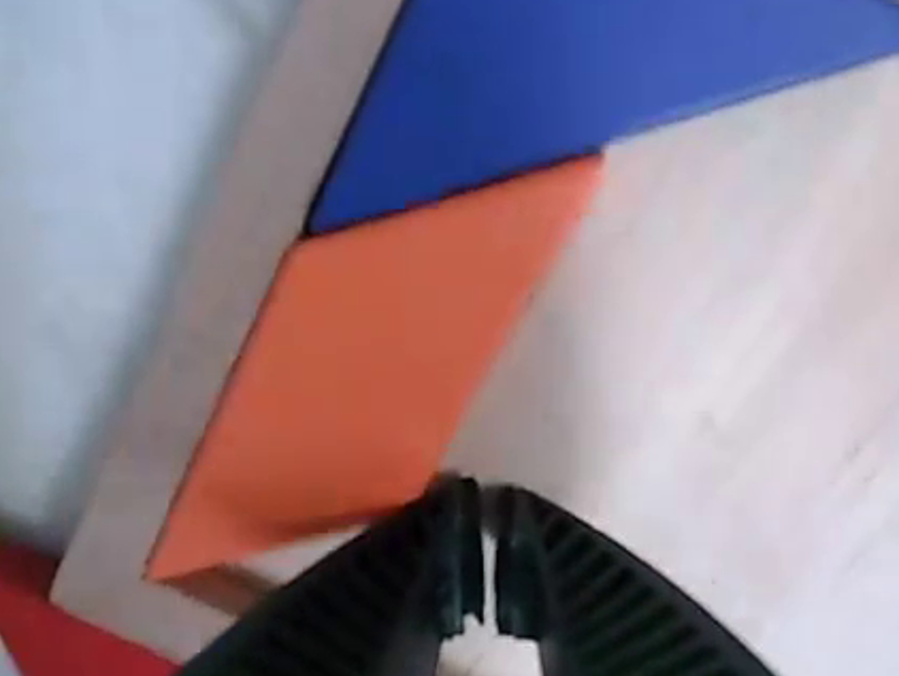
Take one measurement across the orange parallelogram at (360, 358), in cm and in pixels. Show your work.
True span: about 2.6 cm
Edge pixels: (262, 303), (462, 417)
Span in the image = sqrt((462 - 262)^2 + (417 - 303)^2) = 230 px
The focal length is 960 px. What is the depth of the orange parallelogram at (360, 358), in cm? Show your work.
Distance from the camera = focal length * true span / span in the image = 960 * 2.6 / 230 = 10.9 cm
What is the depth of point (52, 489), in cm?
12.2
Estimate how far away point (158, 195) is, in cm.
10.7
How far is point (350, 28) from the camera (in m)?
0.099
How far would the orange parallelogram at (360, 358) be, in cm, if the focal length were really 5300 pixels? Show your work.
Distance from the camera = focal length * true span / span in the image = 5300 * 2.6 / 230 = 59.9 cm
